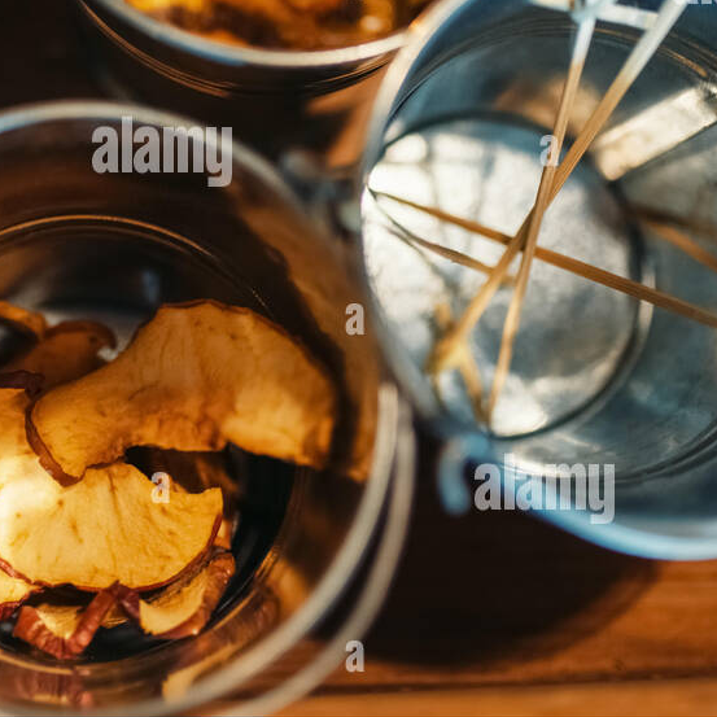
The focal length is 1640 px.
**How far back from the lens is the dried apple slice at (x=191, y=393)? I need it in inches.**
13 inches

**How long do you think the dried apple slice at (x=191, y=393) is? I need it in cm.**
6 centimetres

